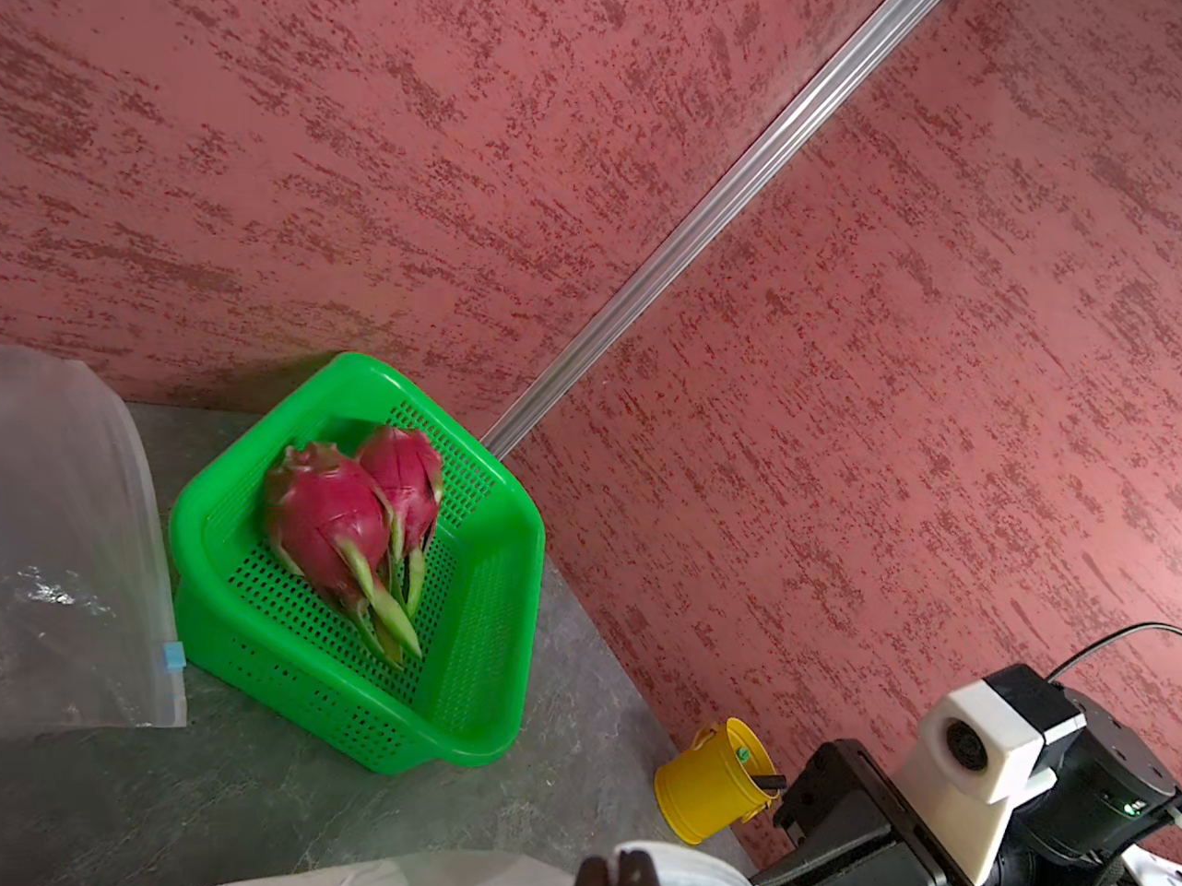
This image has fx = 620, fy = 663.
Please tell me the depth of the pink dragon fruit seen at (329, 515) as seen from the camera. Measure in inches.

18.7 inches

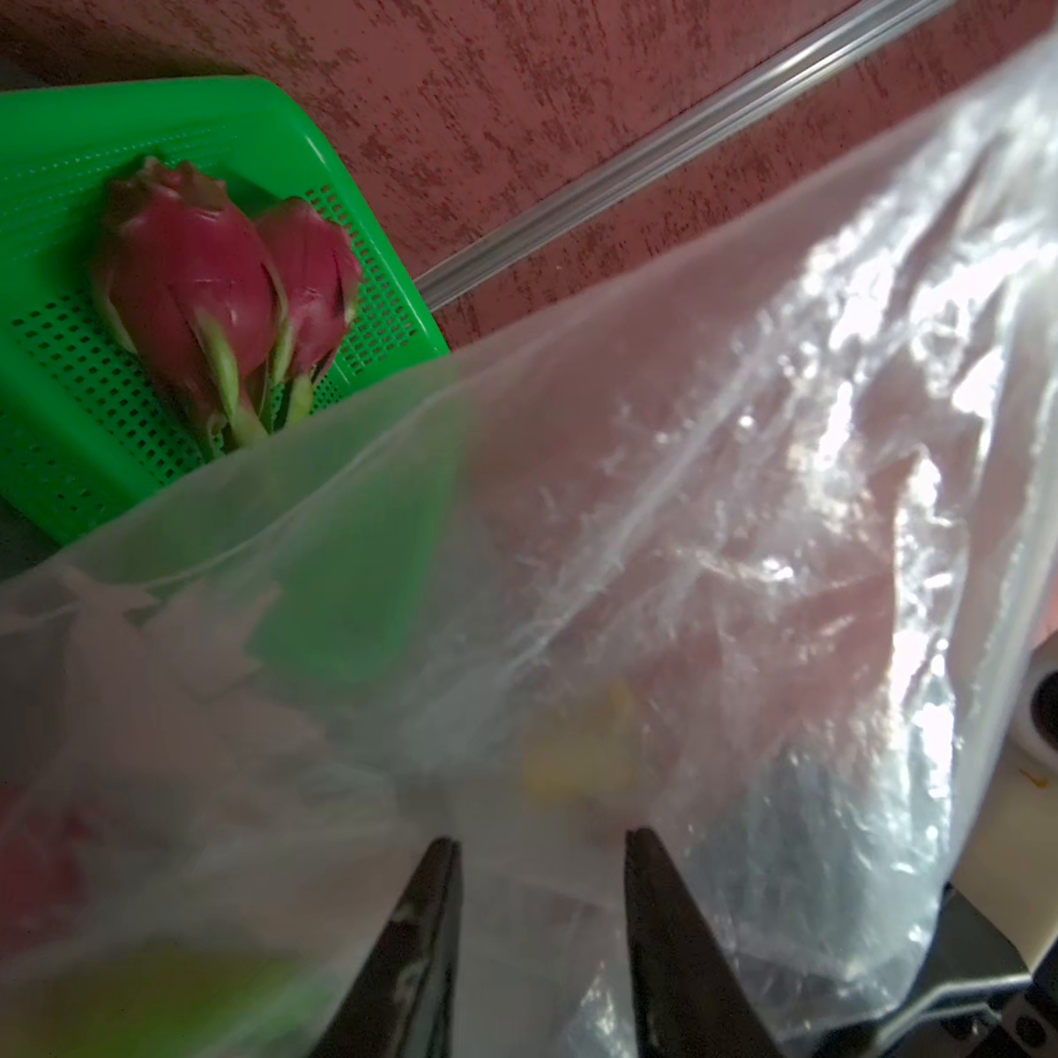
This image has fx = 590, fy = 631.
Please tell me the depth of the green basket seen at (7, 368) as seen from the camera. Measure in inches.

7.4 inches

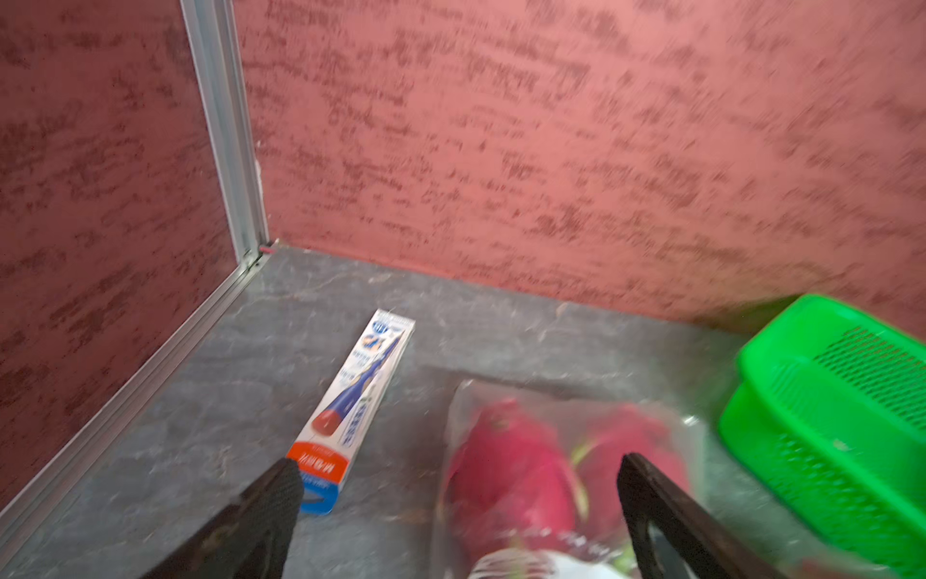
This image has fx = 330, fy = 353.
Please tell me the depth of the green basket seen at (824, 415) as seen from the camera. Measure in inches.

17.2 inches

